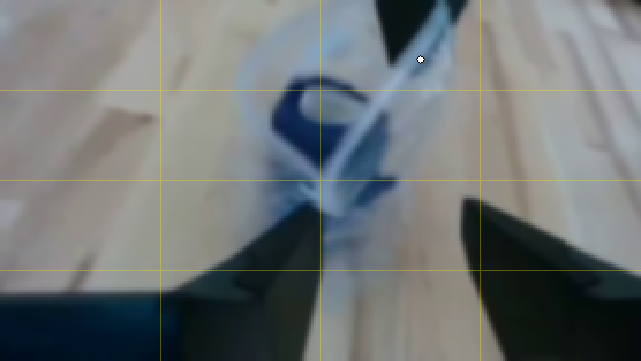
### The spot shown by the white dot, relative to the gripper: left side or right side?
right

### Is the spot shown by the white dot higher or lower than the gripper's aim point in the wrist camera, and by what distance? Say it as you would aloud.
up four centimetres

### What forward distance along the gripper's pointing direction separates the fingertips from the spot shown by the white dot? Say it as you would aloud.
three centimetres

